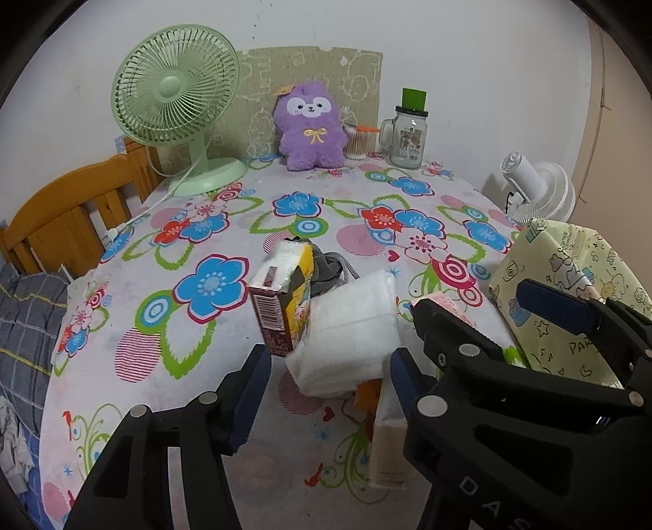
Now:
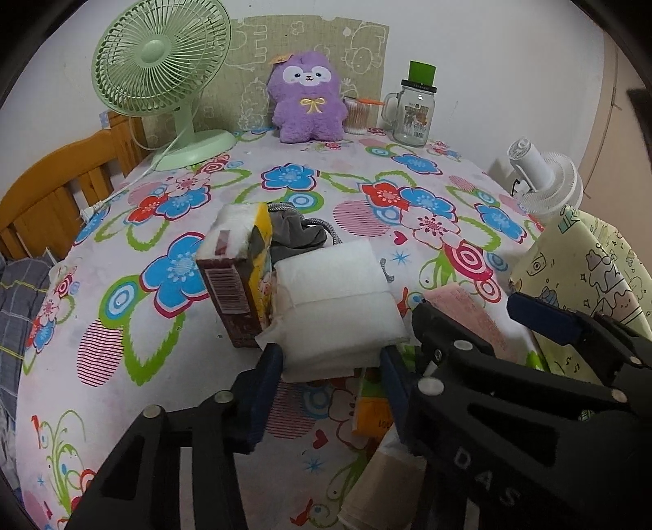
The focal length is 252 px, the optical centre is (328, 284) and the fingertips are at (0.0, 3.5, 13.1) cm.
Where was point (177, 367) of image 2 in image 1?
[211, 364]
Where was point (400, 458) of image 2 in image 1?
[397, 426]
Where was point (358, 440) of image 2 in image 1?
[359, 414]
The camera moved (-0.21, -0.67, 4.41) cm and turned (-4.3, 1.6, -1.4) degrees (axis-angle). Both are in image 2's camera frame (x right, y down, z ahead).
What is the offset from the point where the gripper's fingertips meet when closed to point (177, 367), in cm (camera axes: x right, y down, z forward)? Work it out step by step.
In image 1: (211, 364)
Lens distortion: too large to triangulate
Depth by eye ≈ 13.3 cm
Right of the camera ≈ -9.6 cm
Down from the camera ≈ 5.3 cm
Offset = (right, down, depth) - fingertips = (-9.6, 5.3, 13.3) - (0.0, 3.5, 13.1) = (-9.6, 1.8, 0.2) cm
Between the fingers? no
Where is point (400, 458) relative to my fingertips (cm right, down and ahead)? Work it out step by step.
In image 1: (397, 426)
Lens distortion: too large to triangulate
Depth by eye ≈ 8.1 cm
Right of the camera ≈ 2.9 cm
Down from the camera ≈ 7.0 cm
Offset = (right, down, depth) - fingertips = (2.9, 7.0, 8.1) - (0.0, 3.5, 13.1) = (2.9, 3.5, -5.0) cm
Between the fingers? no
